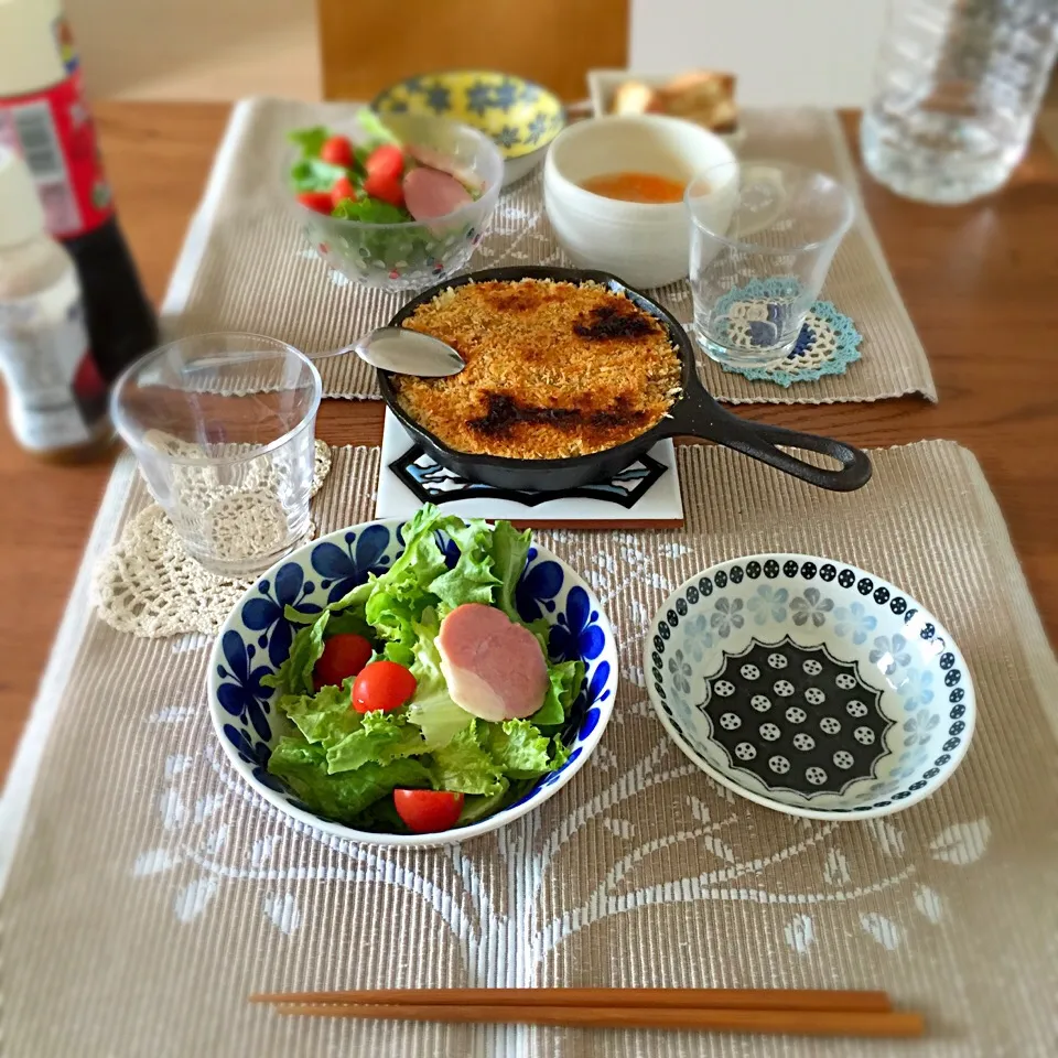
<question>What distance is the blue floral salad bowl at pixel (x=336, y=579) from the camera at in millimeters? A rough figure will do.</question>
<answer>approx. 617 mm</answer>
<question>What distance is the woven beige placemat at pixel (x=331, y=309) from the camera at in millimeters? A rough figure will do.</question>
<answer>approx. 807 mm</answer>
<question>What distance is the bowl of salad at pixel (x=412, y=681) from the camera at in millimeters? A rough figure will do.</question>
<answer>approx. 570 mm</answer>
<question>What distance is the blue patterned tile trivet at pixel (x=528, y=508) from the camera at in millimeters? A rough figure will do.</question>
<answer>approx. 684 mm</answer>
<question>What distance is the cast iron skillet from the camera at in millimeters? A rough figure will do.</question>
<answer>approx. 671 mm</answer>
